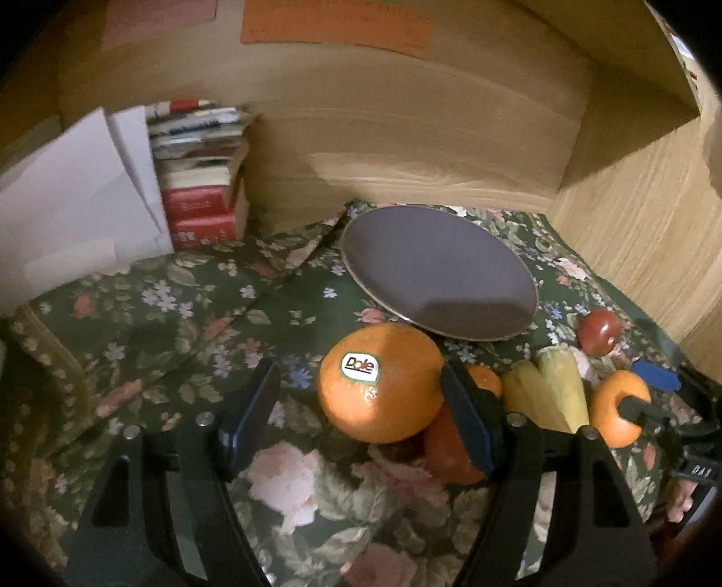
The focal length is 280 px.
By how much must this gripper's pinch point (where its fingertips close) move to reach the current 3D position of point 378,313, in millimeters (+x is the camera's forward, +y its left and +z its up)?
(81, -13, 18)

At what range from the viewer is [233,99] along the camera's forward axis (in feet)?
0.72

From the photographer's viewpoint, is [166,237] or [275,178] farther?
[275,178]

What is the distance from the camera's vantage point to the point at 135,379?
0.429 feet

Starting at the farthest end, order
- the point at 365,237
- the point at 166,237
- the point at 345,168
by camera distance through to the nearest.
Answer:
the point at 345,168
the point at 365,237
the point at 166,237

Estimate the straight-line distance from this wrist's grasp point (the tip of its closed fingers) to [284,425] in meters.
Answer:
0.06

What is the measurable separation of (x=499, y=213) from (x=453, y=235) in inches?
5.74

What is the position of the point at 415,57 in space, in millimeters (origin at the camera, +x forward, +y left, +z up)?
(225, -61, 263)

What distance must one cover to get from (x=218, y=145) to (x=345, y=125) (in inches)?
6.35

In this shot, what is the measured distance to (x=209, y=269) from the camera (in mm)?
187

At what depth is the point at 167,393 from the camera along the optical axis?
0.14 meters

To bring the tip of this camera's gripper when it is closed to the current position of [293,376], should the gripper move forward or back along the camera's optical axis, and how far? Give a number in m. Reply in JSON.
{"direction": "forward", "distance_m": 0.035}

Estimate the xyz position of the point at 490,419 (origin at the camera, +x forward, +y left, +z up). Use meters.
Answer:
(0.072, -0.040, -0.039)

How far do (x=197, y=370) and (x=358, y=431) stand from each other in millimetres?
113

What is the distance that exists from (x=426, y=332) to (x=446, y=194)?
0.25m

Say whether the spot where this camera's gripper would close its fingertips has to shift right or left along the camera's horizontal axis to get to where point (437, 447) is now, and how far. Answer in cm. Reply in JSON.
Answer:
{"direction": "right", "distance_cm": 3.8}

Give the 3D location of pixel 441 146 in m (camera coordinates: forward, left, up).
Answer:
(0.316, -0.105, 0.189)

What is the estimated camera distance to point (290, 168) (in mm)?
297

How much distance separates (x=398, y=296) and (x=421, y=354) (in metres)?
0.10

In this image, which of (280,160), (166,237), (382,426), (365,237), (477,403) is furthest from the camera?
(280,160)

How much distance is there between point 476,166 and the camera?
1.134 feet

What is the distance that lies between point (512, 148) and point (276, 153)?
0.33 metres

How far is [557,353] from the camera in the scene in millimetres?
162

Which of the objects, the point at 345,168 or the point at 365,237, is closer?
the point at 365,237

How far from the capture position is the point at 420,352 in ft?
0.40

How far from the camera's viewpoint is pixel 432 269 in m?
0.26

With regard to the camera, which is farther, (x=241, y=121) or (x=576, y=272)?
(x=576, y=272)
